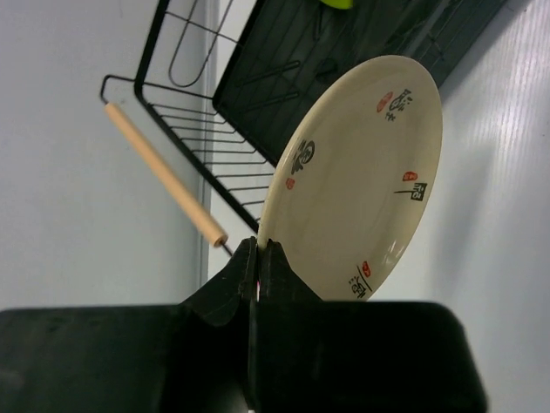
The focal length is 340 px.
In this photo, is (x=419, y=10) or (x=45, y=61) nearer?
(x=419, y=10)

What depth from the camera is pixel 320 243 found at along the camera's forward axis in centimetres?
18.9

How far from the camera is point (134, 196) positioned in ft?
2.044

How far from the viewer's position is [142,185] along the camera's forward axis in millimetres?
630

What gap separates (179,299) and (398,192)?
0.627 meters

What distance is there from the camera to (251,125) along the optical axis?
55.6 centimetres

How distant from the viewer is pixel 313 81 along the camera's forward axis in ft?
1.604

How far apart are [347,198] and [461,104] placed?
288 mm

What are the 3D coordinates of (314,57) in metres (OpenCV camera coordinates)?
(0.056, -0.213, 0.485)

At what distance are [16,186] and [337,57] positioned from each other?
48.6 cm

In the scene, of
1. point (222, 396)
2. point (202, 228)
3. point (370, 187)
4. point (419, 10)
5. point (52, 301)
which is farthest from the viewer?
point (52, 301)

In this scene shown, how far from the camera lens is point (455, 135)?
39.7 cm

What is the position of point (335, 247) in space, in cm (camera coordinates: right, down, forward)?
(3.6, 2.4, 20.2)

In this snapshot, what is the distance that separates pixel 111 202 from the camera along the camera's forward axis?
1.939 ft

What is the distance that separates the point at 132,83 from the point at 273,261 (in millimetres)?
576

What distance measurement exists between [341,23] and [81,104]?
406mm

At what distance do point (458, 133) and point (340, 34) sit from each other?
0.205 m

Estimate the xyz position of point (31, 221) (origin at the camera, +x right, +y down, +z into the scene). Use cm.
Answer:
(-35.9, 2.3, 50.4)

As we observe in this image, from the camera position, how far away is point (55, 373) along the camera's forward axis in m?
0.031

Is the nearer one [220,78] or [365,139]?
[365,139]

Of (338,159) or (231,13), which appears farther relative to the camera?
(231,13)

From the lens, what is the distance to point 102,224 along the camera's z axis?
586mm

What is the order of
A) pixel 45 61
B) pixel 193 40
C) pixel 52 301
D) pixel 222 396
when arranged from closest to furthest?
pixel 222 396
pixel 45 61
pixel 52 301
pixel 193 40
